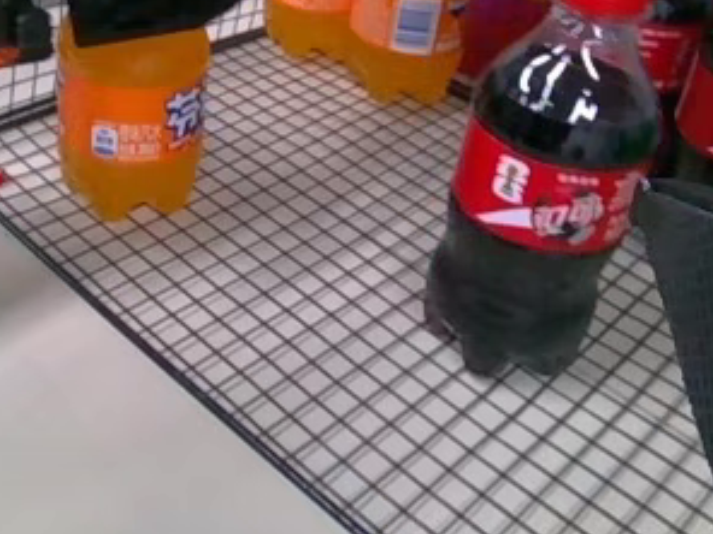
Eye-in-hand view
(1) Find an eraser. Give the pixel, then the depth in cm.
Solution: I don't see any eraser in this image.
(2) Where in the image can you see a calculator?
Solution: No calculator in view, so I can't say.
